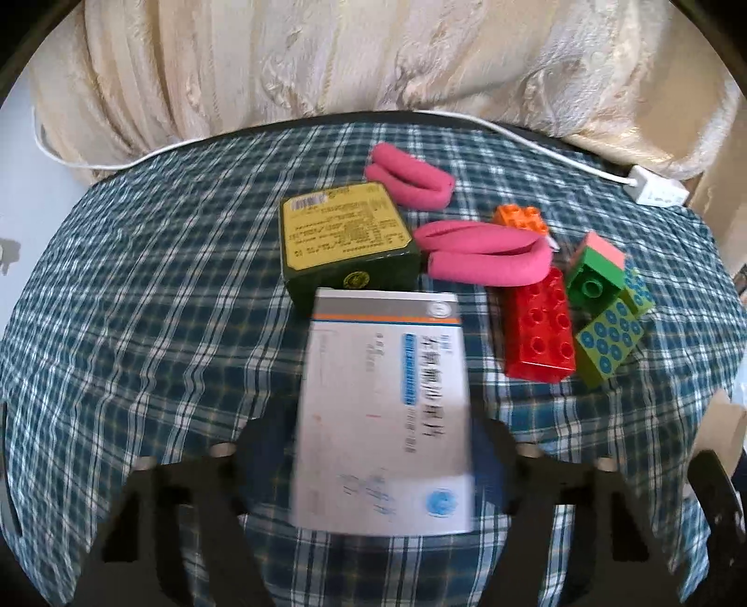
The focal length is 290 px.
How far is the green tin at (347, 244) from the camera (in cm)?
13.8
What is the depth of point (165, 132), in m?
0.289
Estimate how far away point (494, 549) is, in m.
0.083
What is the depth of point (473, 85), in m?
0.240
